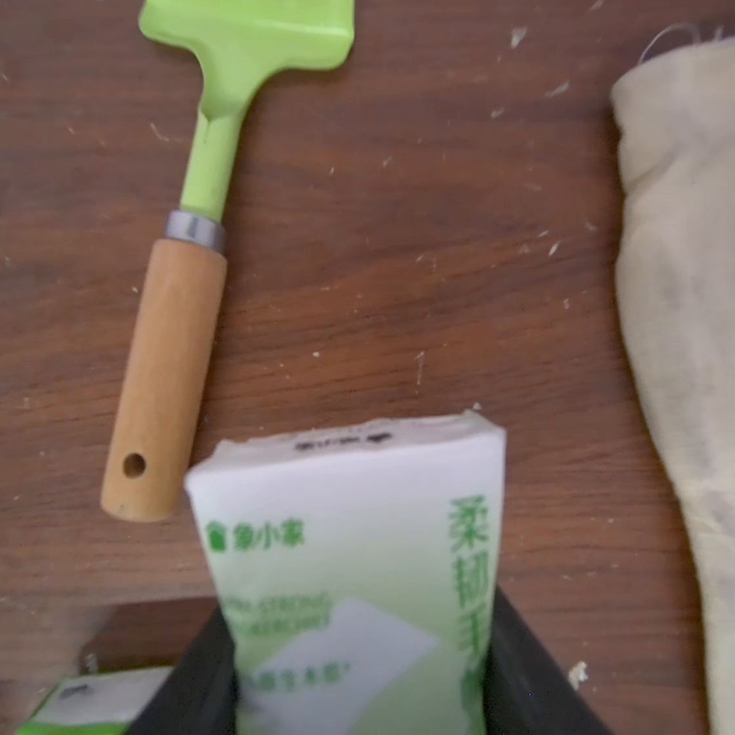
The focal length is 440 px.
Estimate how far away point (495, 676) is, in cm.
7.5
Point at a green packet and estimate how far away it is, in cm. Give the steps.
Location: (327, 612)
Opposite edges: (212, 575), (494, 575)
Apparent span = 494 - 212 = 282 px
Physical span ~ 4.3 cm
Distance = focal length * physical span / apparent span = 440 * 4.3 / 282 = 6.7 cm
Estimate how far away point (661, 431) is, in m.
0.14
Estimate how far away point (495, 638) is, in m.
0.08
